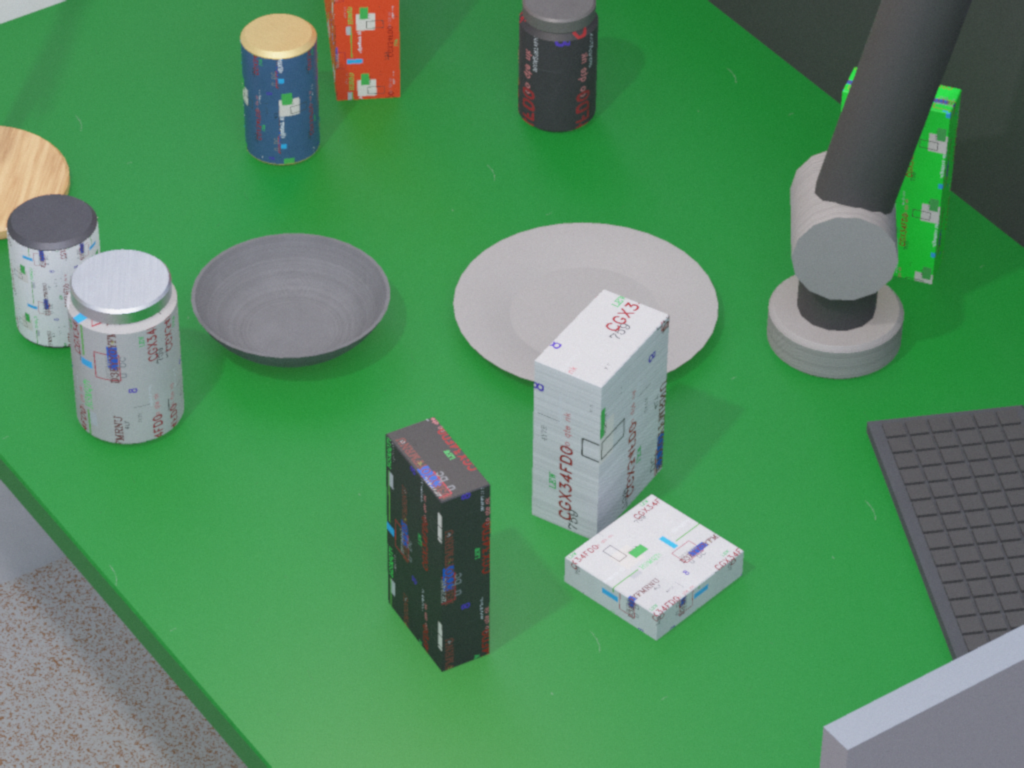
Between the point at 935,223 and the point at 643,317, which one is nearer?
the point at 643,317

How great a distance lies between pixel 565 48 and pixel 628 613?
63.1 cm

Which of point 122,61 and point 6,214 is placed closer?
point 6,214

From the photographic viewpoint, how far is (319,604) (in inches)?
107.28

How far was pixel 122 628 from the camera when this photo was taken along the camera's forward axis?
144.87 inches

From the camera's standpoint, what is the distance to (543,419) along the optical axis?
2734mm

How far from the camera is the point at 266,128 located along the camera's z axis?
3.12 meters

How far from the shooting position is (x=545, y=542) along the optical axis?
2.78 meters

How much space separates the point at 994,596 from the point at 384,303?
0.57 m

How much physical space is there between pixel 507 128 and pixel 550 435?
53.1 cm

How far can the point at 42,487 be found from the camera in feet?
9.27

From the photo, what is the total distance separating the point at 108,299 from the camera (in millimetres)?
2784

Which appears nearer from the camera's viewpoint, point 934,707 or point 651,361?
point 934,707

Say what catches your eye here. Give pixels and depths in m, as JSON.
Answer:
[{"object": "box", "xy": [653, 566], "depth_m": 2.722}]

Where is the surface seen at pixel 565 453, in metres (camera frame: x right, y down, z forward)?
(0.041, 0.053, 2.743)

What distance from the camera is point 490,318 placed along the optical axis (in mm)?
2975

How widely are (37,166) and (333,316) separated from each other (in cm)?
32.9

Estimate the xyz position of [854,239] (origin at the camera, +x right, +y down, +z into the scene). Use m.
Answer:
(0.273, -0.115, 2.848)
